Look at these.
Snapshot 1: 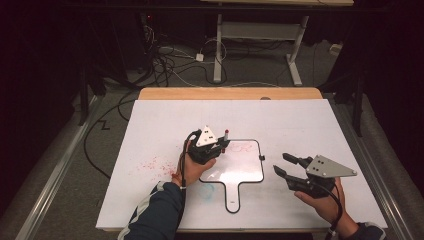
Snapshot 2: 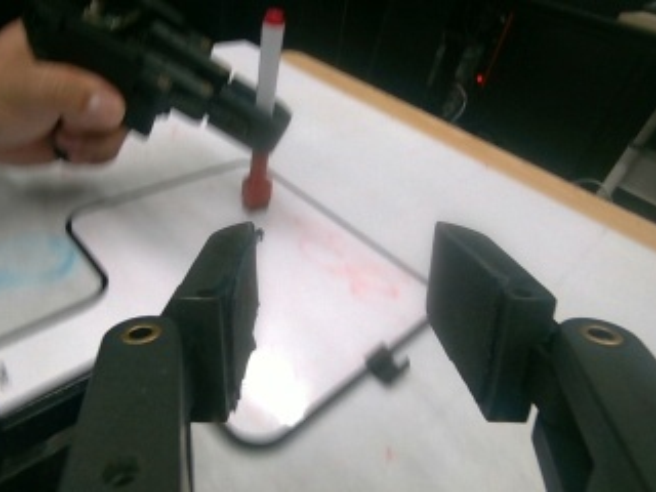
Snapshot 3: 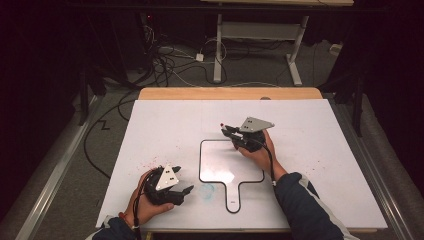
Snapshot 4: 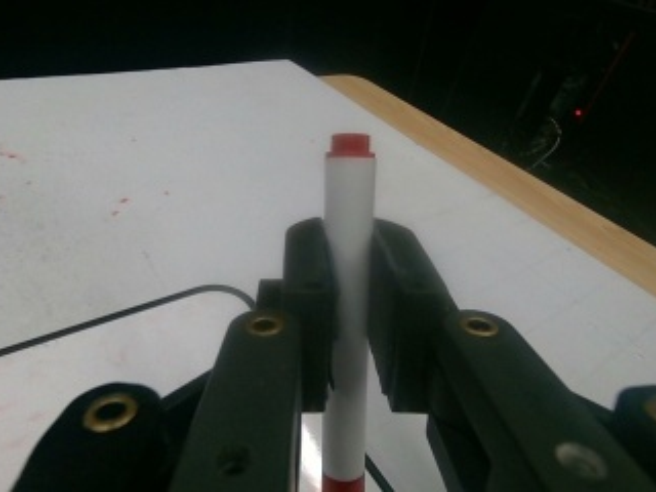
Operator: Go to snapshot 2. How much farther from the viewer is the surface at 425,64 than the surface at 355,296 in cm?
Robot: Measured from the camera, the surface at 425,64 sits behind the surface at 355,296 by 147.3 centimeters.
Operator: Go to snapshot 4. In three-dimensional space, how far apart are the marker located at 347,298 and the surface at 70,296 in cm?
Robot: The estimated distance from the surface at 70,296 to the marker located at 347,298 is 14.4 centimeters.
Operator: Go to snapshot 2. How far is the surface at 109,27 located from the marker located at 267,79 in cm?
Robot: The real-world distance between the surface at 109,27 and the marker located at 267,79 is approximately 8.0 centimeters.
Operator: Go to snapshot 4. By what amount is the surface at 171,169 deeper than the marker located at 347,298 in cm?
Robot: Seen from the camera, the surface at 171,169 lies further off than the marker located at 347,298 by about 17.8 centimeters.
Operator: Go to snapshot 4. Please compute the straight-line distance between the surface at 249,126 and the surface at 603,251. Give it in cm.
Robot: The surface at 249,126 and the surface at 603,251 are 27.3 centimeters apart.
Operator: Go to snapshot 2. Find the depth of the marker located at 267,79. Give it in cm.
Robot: The scene depth at the marker located at 267,79 is 23.4 centimeters.
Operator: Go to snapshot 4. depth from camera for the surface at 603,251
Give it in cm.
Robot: The surface at 603,251 lies at roughly 32.3 centimeters from the camera.
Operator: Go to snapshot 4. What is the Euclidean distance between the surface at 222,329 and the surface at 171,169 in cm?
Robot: The 3D distance between the surface at 222,329 and the surface at 171,169 comes to 13.5 centimeters.
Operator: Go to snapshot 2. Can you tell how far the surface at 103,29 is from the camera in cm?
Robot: Along the camera's viewing axis, the surface at 103,29 is 20.6 centimeters out.
